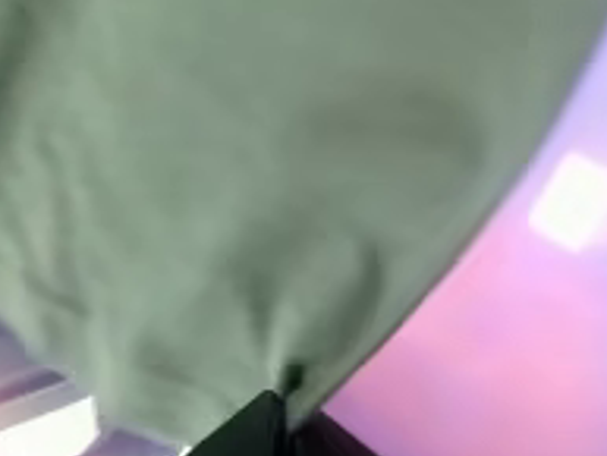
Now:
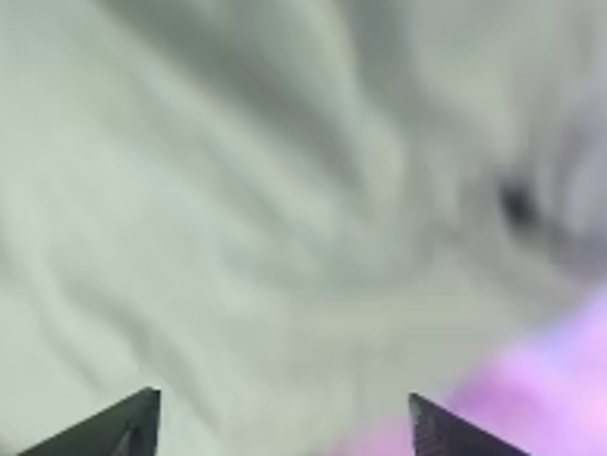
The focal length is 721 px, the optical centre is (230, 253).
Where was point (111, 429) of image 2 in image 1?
on the gripper
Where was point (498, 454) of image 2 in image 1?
on the gripper
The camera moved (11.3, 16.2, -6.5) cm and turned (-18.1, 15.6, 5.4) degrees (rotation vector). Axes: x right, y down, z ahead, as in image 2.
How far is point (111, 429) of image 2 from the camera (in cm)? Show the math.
Same point in image 1: it moves with the camera, so can't triangulate
Depth by eye ≈ 13.6 cm
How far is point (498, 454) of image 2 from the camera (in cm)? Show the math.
Same point in image 1: it moves with the camera, so can't triangulate
Depth by eye ≈ 12.5 cm
